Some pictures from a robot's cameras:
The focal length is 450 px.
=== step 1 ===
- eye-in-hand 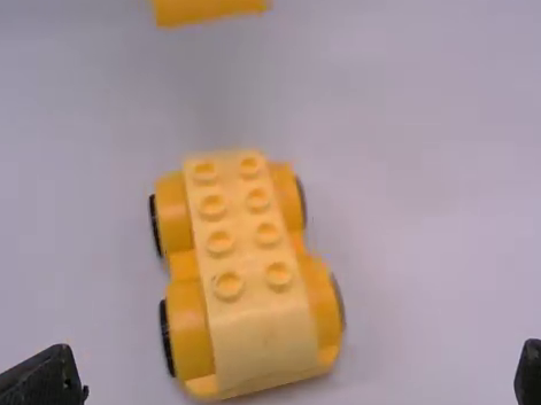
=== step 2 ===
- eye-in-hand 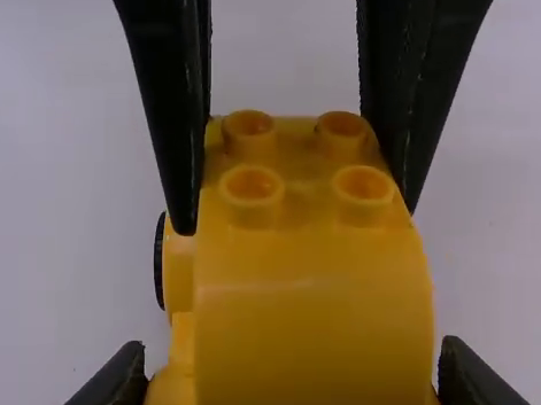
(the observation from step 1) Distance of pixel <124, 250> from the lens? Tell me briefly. 196 millimetres from the camera.
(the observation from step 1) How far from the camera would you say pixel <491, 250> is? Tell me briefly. 201 millimetres from the camera.
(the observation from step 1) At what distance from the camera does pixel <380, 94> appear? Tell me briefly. Somewhere near 271 millimetres.
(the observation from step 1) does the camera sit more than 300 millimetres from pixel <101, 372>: no
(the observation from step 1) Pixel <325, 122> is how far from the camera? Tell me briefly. Somewhere near 253 millimetres.
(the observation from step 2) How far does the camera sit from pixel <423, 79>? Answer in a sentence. The depth is 68 millimetres.
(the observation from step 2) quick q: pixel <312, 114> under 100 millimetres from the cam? no
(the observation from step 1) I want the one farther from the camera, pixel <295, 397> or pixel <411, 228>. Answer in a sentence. That would be pixel <411, 228>.
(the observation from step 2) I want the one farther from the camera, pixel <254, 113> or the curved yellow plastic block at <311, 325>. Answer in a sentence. Pixel <254, 113> is farther.
